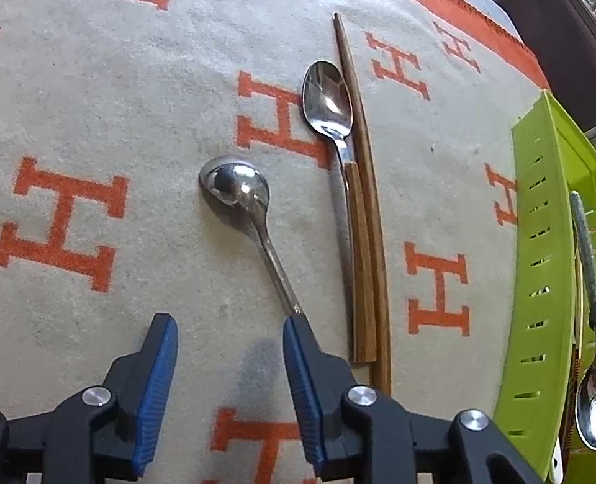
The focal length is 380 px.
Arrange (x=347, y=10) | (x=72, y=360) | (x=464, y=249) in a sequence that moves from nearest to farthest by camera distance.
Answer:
(x=72, y=360)
(x=464, y=249)
(x=347, y=10)

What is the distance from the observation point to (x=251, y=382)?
13.3 cm

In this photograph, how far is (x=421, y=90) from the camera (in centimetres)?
23.5

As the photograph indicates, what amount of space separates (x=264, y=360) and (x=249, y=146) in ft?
0.29

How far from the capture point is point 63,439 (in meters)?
0.06

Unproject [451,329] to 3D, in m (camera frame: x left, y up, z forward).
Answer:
(-0.080, -0.045, 0.183)

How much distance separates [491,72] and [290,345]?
0.33 m

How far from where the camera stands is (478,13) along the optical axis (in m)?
0.36

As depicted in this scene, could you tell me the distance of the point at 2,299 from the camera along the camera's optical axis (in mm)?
102

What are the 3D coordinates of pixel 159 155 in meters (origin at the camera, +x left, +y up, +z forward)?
(0.055, 0.035, 0.144)

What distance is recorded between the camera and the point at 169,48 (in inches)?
6.35

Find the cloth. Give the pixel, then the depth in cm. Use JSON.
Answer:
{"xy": [56, 91], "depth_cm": 13.1}

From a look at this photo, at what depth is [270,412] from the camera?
0.435 feet

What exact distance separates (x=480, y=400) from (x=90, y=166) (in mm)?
221

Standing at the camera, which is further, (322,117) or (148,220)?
(322,117)

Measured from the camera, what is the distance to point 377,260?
0.17 m

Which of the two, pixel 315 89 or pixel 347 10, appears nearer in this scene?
pixel 315 89

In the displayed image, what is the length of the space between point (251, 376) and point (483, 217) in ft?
0.56
